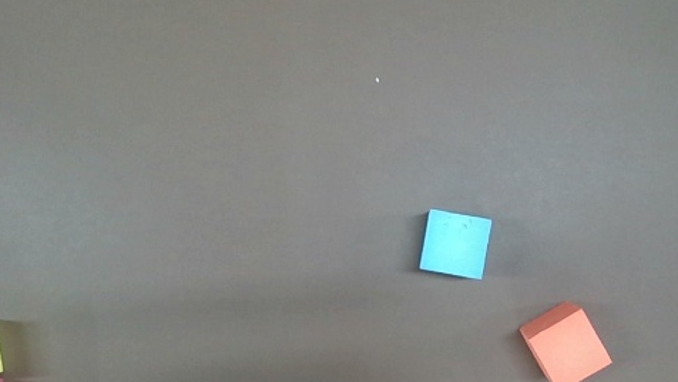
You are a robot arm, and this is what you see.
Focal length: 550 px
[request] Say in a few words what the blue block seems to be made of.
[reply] Painted wood or foam, perhaps
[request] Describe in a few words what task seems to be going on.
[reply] Possibly picking up or sorting coloured blocks
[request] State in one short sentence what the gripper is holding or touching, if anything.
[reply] No gripper is clearly visible, and nothing appears to be held or touched.
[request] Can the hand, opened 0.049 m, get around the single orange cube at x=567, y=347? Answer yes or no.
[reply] No
